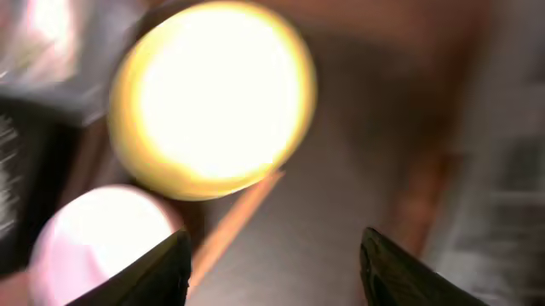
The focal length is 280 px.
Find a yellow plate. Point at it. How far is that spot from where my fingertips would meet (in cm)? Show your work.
Where the fingertips would meet: at (269, 253), depth ≈ 9.5 cm
Yellow plate: at (213, 96), depth ≈ 27.5 cm
Ahead = object depth - fingertip depth = 27.5 - 9.5 = 18.0 cm
Right of the fingertips ≈ -5.6 cm
Down from the fingertips ≈ -9.0 cm
Total distance = √(ahead² + right² + down²) = √(18.0² + (-5.6)² + (-9.0)²) = 20.9 cm
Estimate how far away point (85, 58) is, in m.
0.283
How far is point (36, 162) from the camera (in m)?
0.264
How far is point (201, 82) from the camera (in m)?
0.278
